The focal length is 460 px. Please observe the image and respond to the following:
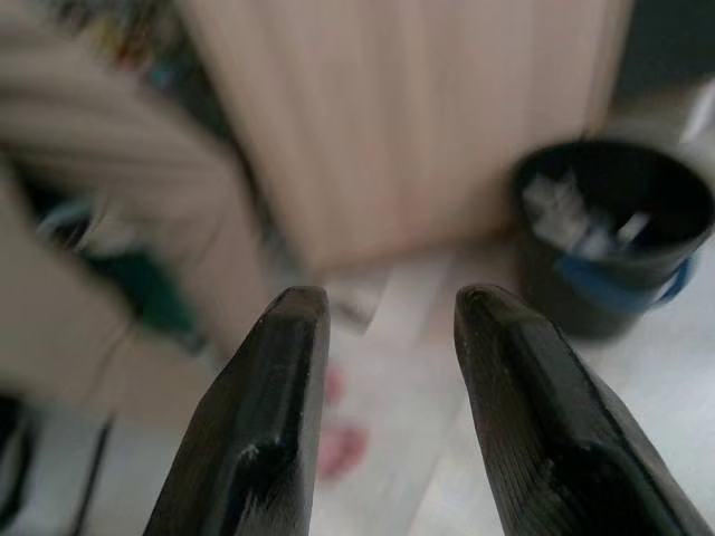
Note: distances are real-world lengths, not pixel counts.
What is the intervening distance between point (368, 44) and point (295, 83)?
0.114 metres

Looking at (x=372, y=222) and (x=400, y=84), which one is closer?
(x=400, y=84)

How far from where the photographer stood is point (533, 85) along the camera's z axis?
67.2cm

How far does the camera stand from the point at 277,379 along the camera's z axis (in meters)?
0.063

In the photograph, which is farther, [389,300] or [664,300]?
[389,300]

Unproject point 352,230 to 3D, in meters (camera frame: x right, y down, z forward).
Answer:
(-0.014, -0.070, 0.858)

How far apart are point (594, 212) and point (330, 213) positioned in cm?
49.8

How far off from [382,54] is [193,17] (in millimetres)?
245

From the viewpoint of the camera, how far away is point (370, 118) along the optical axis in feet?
2.248

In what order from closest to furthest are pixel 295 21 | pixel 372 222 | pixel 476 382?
pixel 476 382 → pixel 295 21 → pixel 372 222

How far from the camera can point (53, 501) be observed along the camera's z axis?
2.632ft

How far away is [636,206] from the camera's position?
80.5 cm

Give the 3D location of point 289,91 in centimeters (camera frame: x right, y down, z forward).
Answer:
(-9.9, -25.2, 63.8)

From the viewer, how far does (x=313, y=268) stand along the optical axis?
3.029 ft

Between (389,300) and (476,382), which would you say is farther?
(389,300)

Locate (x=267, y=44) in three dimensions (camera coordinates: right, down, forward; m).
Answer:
(-0.121, -0.294, 0.587)

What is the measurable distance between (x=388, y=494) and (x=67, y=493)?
58.6 centimetres

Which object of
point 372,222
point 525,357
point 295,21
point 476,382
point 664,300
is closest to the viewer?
point 525,357

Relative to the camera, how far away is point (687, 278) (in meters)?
0.693

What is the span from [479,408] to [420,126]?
66.9cm

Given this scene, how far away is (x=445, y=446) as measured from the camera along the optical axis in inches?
28.42

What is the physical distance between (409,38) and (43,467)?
3.231 ft

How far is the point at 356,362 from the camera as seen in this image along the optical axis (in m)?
0.848
